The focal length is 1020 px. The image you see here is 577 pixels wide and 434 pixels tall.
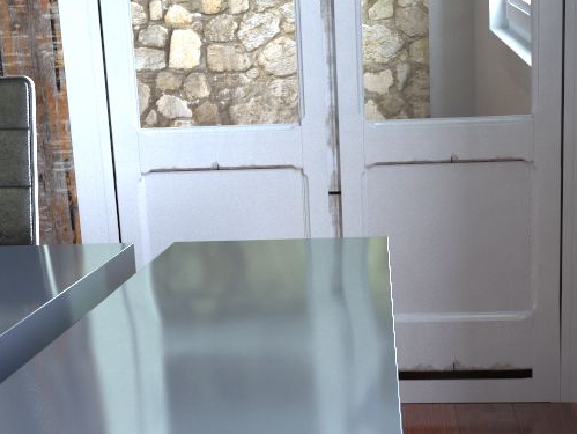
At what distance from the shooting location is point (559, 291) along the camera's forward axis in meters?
2.52

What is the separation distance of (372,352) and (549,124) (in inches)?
48.8

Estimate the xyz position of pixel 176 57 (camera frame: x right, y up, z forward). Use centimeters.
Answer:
(-27, 38, 244)

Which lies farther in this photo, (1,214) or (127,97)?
(127,97)

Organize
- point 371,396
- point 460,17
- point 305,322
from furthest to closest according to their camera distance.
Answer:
point 460,17
point 305,322
point 371,396

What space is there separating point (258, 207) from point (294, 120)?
238mm

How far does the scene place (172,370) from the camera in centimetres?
132

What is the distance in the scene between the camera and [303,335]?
1412 millimetres

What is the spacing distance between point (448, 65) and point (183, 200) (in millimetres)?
726

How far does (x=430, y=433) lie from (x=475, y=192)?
0.59m

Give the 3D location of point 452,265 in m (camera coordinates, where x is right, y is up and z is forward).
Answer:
(0.41, -0.12, 2.54)

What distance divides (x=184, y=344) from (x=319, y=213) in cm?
115

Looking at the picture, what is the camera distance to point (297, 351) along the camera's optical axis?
1361 mm

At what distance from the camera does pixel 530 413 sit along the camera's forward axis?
2.56 metres

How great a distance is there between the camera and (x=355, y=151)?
8.07ft

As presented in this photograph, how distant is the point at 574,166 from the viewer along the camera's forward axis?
2434 mm

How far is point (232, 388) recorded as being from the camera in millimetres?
1264

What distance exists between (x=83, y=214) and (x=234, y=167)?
0.40 meters

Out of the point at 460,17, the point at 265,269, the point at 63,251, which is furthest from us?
the point at 460,17

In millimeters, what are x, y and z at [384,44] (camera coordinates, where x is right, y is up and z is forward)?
(226, 406, 2396)

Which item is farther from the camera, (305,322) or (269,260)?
(269,260)

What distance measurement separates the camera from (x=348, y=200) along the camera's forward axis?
98.3 inches

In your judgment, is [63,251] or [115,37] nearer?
[63,251]
